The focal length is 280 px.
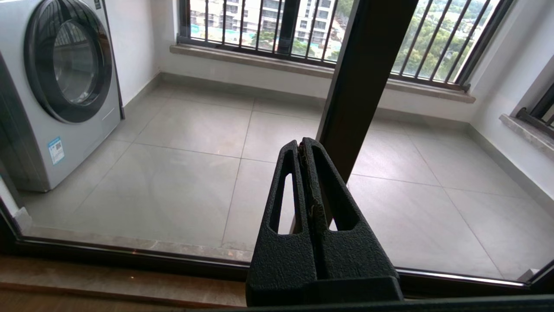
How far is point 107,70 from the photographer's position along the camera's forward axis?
1254mm

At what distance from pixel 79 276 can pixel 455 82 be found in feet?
9.110

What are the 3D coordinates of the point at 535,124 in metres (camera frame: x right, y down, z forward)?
(1.811, -0.236, 1.906)

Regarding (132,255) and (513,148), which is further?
(513,148)

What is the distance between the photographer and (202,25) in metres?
2.056

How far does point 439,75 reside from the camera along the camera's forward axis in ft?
7.485

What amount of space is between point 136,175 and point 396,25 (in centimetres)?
120.7

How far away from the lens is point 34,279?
0.857 meters

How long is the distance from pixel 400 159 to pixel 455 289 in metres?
0.879

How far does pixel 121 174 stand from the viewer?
126.1 cm

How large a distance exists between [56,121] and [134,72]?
746 mm

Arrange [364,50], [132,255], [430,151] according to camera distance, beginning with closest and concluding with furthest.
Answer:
[364,50] < [132,255] < [430,151]

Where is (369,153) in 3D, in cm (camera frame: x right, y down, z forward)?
(59.1, -2.7, 176.6)

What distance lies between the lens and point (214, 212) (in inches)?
47.32

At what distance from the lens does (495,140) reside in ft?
6.859

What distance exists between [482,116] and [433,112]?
1.264 feet

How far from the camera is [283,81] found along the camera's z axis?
211.9cm

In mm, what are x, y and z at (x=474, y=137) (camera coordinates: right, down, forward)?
(1545, -162, 2136)

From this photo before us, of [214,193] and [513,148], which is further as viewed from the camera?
[513,148]

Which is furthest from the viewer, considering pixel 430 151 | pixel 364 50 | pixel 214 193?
pixel 430 151

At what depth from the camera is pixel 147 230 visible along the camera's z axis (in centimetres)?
107.7

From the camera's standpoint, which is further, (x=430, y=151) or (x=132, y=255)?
(x=430, y=151)

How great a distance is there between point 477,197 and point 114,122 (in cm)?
206.5
